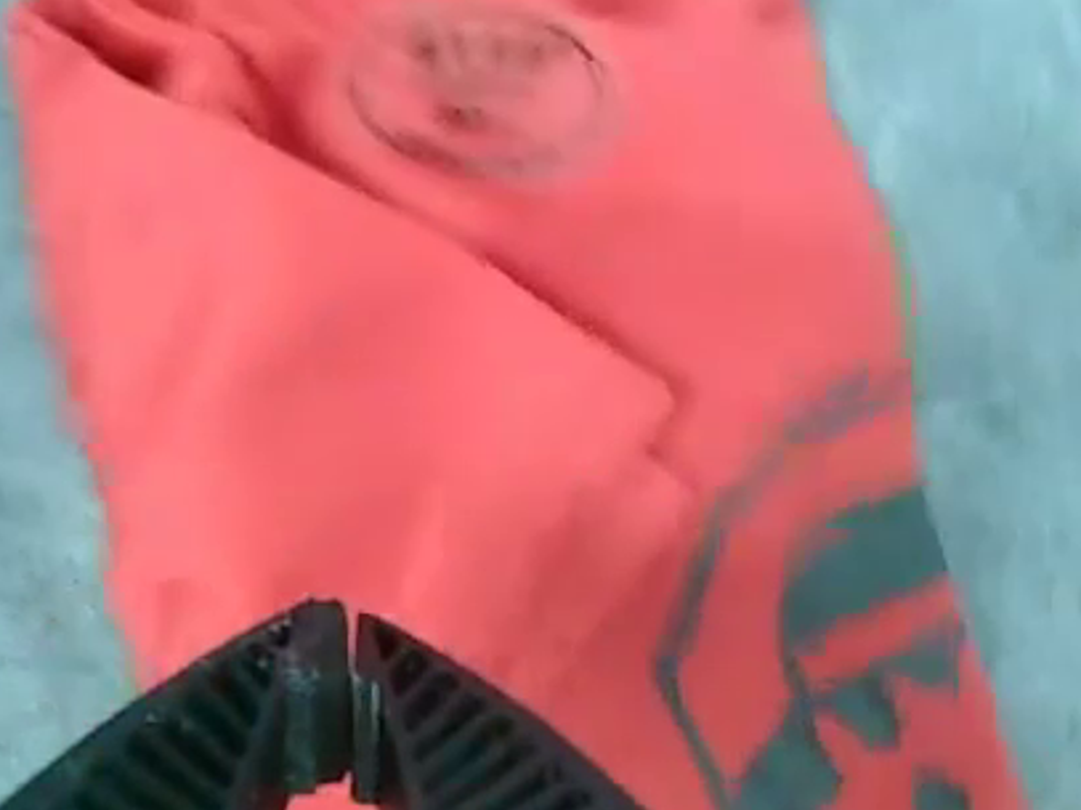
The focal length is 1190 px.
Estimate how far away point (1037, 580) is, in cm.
20.3
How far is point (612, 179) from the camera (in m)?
0.172
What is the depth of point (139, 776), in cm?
10.0
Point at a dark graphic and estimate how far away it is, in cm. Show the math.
Location: (468, 86)
Endpoints: (354, 67), (605, 109)
Apparent span = √((605 − 354)² + (109 − 67)²) = 254 px
Actual span ≈ 3.6 cm
Distance from the camera = focal length × actual span / apparent span = 1190 × 3.6 / 254 = 16.9 cm
